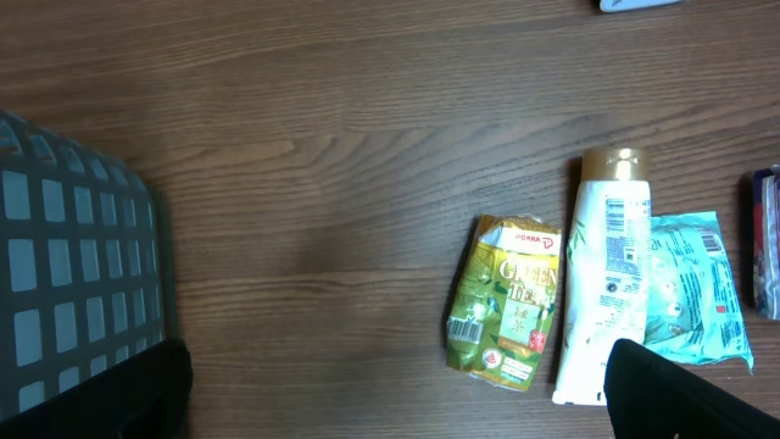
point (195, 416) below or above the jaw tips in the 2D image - below
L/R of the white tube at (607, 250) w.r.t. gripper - right
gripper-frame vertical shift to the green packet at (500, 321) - 0.14 m down
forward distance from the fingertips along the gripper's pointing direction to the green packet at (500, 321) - 0.17 m
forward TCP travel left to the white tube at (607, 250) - 0.20 m
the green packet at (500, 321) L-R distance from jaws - 0.09 m right
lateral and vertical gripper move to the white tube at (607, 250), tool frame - 0.17 m right, 0.08 m down
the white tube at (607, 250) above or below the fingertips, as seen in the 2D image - above
